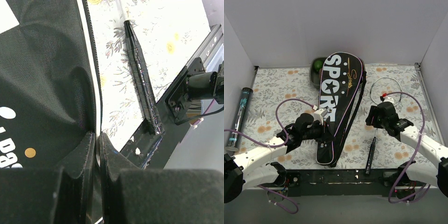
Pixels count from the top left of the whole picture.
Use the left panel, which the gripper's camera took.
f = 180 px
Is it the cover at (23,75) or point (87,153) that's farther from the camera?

The cover at (23,75).

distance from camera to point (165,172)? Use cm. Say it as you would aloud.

Three centimetres.

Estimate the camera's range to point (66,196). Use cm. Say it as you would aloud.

Four centimetres.

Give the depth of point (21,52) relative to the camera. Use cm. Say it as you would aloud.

Seventeen centimetres.

